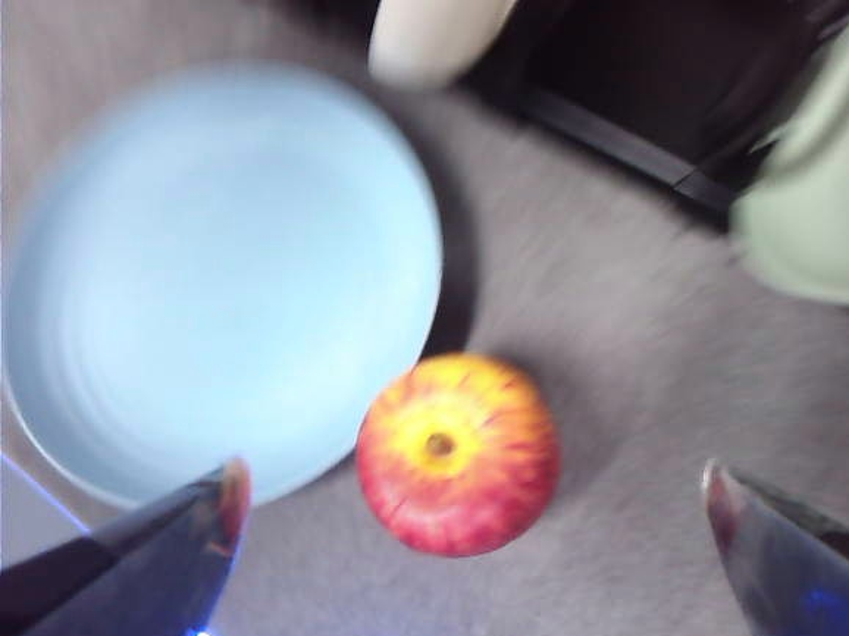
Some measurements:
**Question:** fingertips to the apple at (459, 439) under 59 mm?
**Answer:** Nope

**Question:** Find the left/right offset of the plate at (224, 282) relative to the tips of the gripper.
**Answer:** Something like 120 mm left.

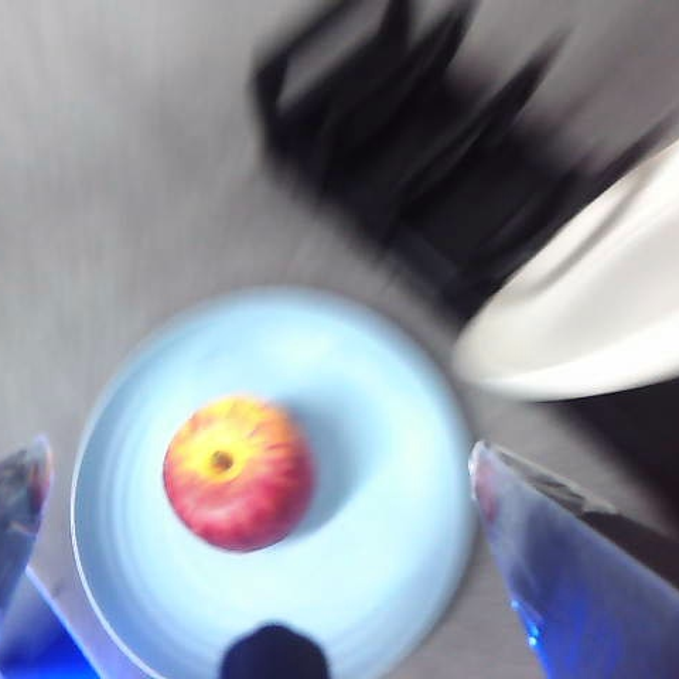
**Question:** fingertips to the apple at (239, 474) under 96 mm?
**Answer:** Nope

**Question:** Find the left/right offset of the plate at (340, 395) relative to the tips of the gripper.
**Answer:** Something like 41 mm right.

